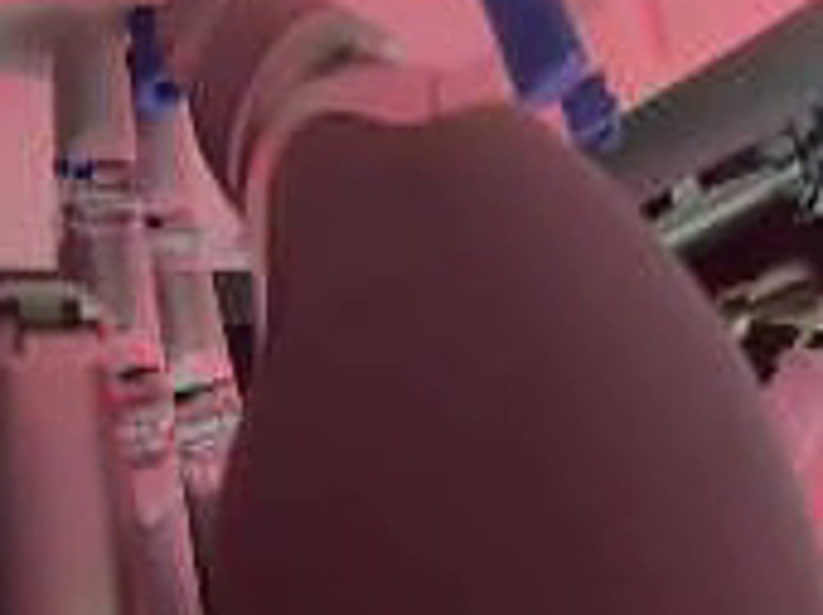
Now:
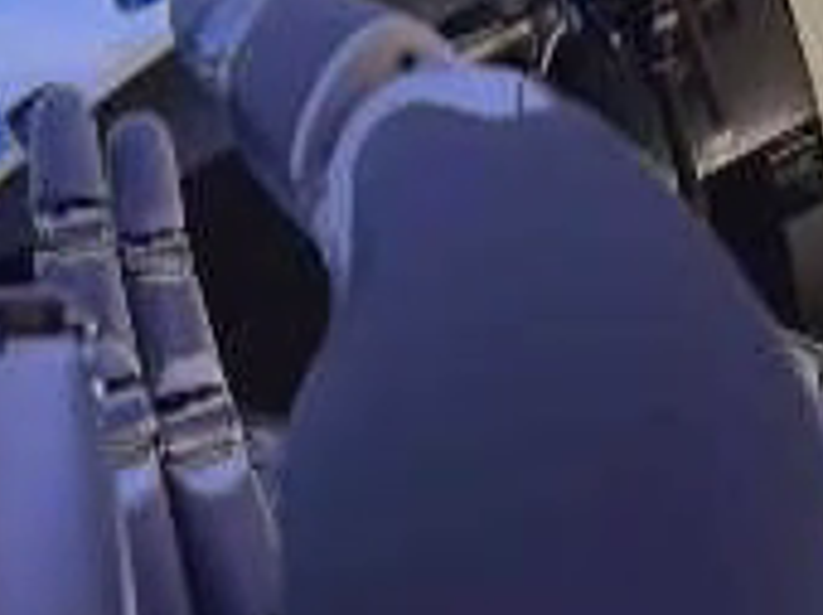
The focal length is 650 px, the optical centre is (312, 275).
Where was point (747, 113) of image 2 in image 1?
out of view
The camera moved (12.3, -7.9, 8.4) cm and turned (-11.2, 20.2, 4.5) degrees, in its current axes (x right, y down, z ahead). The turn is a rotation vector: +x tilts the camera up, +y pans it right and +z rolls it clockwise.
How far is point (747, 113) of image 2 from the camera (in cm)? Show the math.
Match in image 1: out of view, so can't triangulate
Depth ≈ 131.5 cm
